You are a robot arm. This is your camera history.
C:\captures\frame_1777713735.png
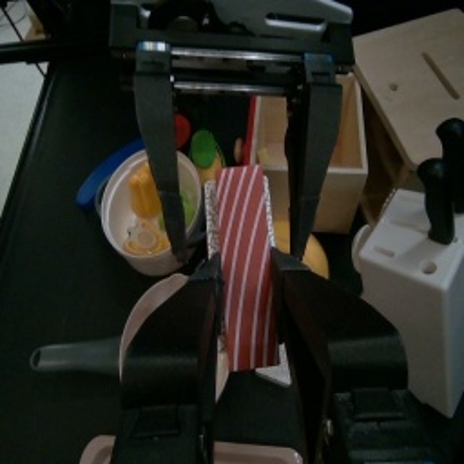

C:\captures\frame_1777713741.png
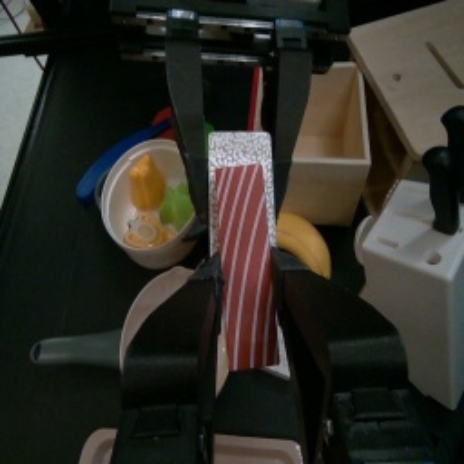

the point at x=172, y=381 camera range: 2.8 inches.
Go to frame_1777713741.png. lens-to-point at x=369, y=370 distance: 2.8 inches.
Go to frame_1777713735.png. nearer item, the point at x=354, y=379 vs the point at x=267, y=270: The point at x=354, y=379.
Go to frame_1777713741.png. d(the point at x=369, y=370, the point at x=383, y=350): 0.2 inches.
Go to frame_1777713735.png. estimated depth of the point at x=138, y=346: 3.0 inches.
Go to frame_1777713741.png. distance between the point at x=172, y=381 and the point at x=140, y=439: 0.5 inches.
